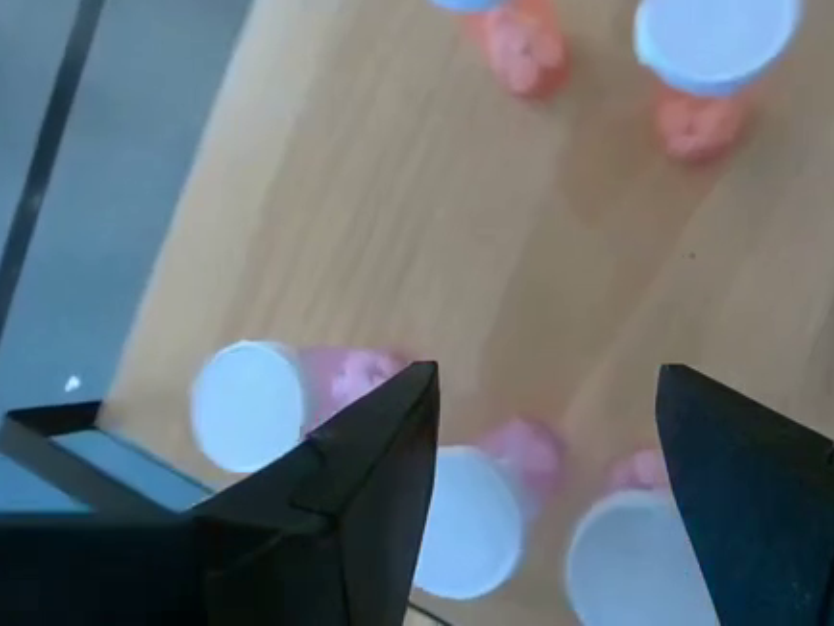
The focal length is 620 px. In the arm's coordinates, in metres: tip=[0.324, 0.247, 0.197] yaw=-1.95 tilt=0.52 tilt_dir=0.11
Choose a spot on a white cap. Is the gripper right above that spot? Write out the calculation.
White cap: at (719, 10)
Spot straight below the gripper: (601, 379)
Gap right in the picture: about 0.028 m
Gap up in the picture: about 0.066 m
Picture right, in the arm's axes = (cos(yaw), sin(yaw)) = (cos(-1.95), sin(-1.95)) = (-0.370, -0.929)
Picture up, in the arm's axes = (-sin(yaw), cos(yaw)) = (0.929, -0.370)
Move = gap right * picture right + gap up * picture up = 0.028 * (-0.370, -0.929) + 0.066 * (0.929, -0.370) = (0.051, -0.050) m
Goal = tip + move = (0.324, 0.247) + (0.051, -0.050) = (0.375, 0.197) m
Distance to move = sqrt(0.051^2 + (-0.050)^2) = 0.071 m
Lined up (within 0.02 m)? 0.071 >= 0.02, so no
